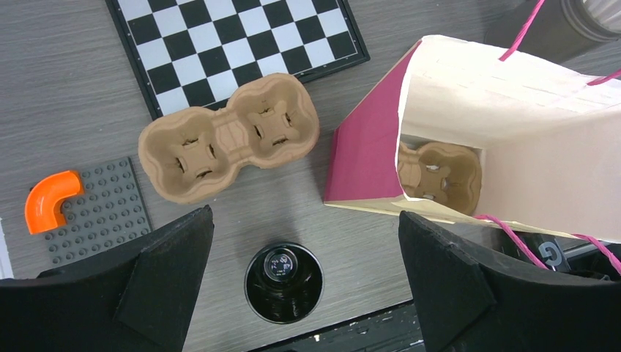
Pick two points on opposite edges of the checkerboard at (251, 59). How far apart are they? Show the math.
Real size ≈ 32.9 cm
Opposite edges: (129, 59), (367, 59)
Size in pixels = 367 − 129 = 238 px
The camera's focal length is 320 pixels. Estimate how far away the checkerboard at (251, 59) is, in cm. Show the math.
Depth = focal length × real size ÷ size in pixels = 320 × 32.9 ÷ 238 = 44.2 cm
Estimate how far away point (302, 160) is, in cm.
46.5
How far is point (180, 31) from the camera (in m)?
0.43
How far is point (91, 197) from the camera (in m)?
0.42
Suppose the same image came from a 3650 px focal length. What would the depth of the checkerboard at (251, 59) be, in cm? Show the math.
Depth = focal length × real size ÷ size in pixels = 3650 × 32.9 ÷ 238 = 504.6 cm
